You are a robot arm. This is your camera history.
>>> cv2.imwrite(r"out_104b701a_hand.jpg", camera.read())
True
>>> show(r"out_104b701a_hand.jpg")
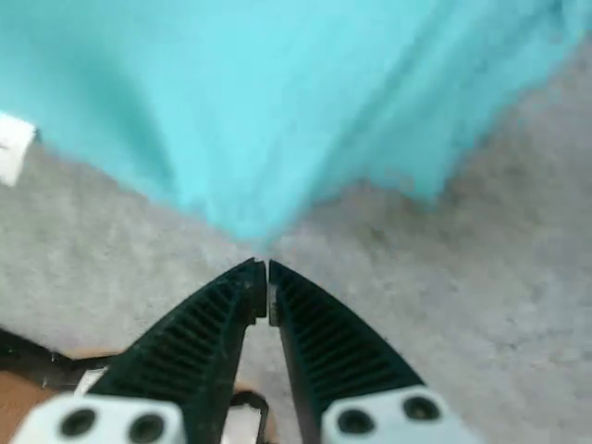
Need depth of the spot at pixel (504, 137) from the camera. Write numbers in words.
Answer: eleven centimetres
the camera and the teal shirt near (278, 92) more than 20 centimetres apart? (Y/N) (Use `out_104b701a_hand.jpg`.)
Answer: N
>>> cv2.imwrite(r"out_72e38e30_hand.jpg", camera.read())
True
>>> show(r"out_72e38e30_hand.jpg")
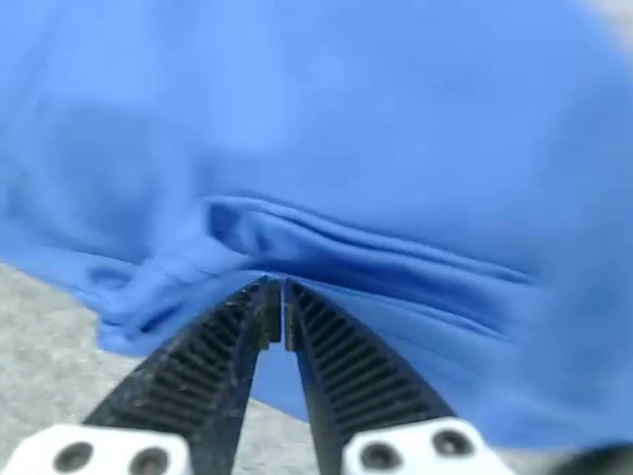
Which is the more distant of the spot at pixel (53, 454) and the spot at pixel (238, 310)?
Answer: the spot at pixel (238, 310)
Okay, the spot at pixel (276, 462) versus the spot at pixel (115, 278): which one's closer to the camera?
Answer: the spot at pixel (115, 278)
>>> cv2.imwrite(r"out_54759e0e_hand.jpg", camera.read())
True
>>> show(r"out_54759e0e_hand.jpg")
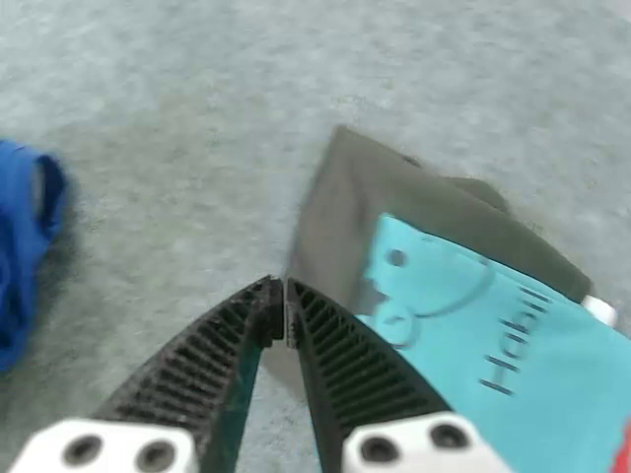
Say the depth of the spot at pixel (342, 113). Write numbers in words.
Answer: twenty-nine centimetres
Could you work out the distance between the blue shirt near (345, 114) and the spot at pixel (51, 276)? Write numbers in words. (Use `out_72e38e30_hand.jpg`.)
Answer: nine centimetres
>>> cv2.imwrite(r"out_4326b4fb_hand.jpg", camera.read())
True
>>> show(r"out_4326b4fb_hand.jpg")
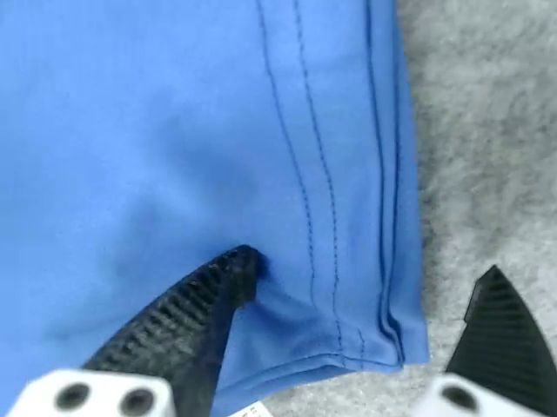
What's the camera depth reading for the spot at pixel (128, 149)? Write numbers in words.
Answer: eleven centimetres
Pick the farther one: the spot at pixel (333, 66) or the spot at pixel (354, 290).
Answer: the spot at pixel (354, 290)
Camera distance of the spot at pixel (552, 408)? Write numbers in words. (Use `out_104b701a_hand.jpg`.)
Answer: nineteen centimetres
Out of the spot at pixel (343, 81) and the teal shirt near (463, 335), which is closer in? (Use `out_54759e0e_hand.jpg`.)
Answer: the teal shirt near (463, 335)
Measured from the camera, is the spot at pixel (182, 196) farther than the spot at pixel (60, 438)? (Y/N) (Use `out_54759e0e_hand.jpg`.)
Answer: Y
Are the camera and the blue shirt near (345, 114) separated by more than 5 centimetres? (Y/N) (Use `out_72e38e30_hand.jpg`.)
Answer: Y
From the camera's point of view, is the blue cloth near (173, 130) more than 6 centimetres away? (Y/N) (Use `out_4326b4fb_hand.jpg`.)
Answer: Y
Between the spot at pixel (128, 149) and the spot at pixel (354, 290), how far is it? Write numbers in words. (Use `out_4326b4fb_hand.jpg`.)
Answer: eight centimetres
